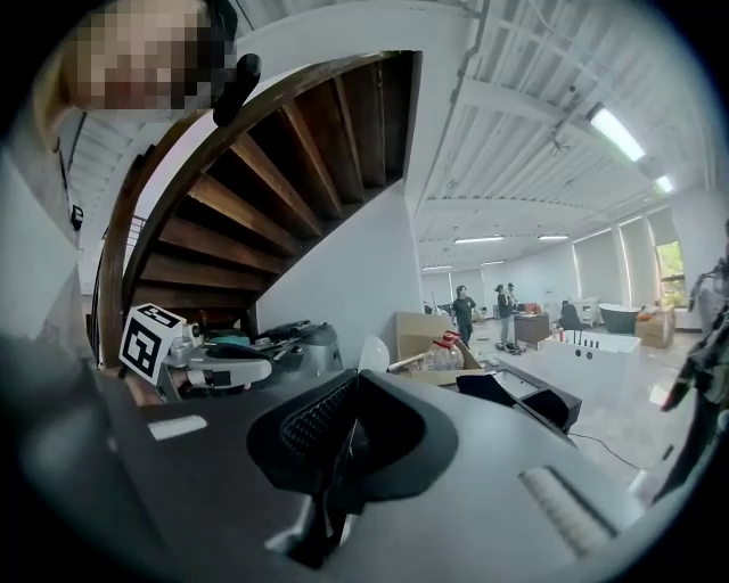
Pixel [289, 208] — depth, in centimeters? 109.8 cm
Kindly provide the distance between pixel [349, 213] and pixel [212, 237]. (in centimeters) 119.8 cm
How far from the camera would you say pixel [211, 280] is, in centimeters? 104.4 cm
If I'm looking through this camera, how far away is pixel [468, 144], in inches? 47.8 in
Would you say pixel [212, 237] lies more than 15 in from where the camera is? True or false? true
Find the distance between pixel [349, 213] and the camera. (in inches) 64.5 in
